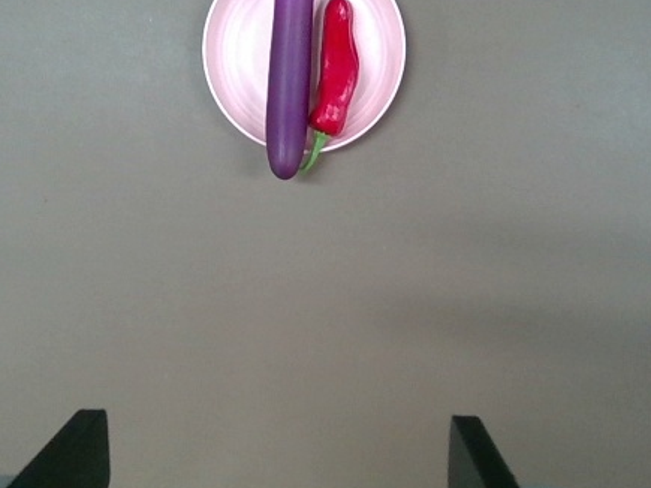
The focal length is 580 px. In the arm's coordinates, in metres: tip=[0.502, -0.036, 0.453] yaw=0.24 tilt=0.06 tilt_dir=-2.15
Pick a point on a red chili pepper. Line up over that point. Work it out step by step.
Red chili pepper: at (338, 54)
Going straight down, the gripper lands at: (326, 230)
Offset right in the picture ≈ 0.017 m
Offset up in the picture ≈ 0.174 m
Picture right, in the arm's axes = (cos(yaw), sin(yaw)) = (cos(0.24), sin(0.24)) = (0.971, 0.238)
Picture up, in the arm's axes = (-sin(yaw), cos(yaw)) = (-0.238, 0.971)
Move = offset right × picture right + offset up × picture up = 0.017 × (0.971, 0.238) + 0.174 × (-0.238, 0.971) = (-0.025, 0.173) m
Goal = tip + move = (0.502, -0.036) + (-0.025, 0.173) = (0.477, 0.137) m
Distance to move = √((-0.025)² + 0.173²) = 0.175 m
Lined up already (within 0.02 m)? 0.175 ≥ 0.02, so no
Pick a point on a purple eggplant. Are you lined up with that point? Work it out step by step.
Purple eggplant: at (289, 62)
Going straight down, the gripper lands at: (326, 230)
Offset right in the picture ≈ -0.028 m
Offset up in the picture ≈ 0.166 m
Picture right, in the arm's axes = (cos(yaw), sin(yaw)) = (cos(0.24), sin(0.24)) = (0.971, 0.238)
Picture up, in the arm's axes = (-sin(yaw), cos(yaw)) = (-0.238, 0.971)
Move = offset right × picture right + offset up × picture up = -0.028 × (0.971, 0.238) + 0.166 × (-0.238, 0.971) = (-0.067, 0.155) m
Goal = tip + move = (0.502, -0.036) + (-0.067, 0.155) = (0.435, 0.119) m
Distance to move = √((-0.067)² + 0.155²) = 0.169 m
Lined up (within 0.02 m)? 0.169 ≥ 0.02, so no
